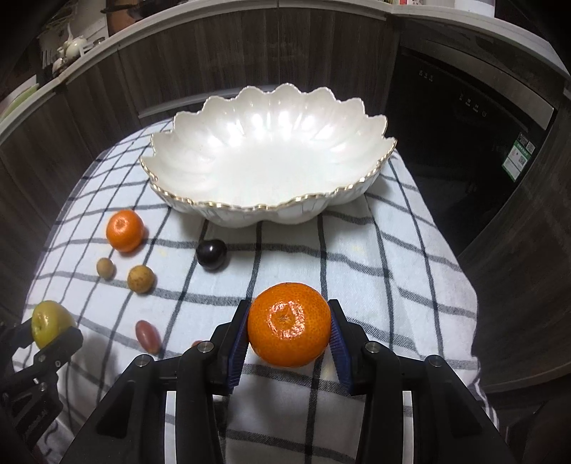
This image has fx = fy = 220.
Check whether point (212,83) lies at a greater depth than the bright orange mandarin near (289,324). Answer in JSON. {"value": true}
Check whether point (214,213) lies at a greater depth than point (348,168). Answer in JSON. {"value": false}
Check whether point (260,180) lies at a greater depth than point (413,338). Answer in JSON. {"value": true}
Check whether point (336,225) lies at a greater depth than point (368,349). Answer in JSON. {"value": true}
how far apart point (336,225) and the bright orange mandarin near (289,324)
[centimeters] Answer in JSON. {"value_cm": 13.6}
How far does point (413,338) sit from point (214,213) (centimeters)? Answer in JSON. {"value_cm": 17.6}
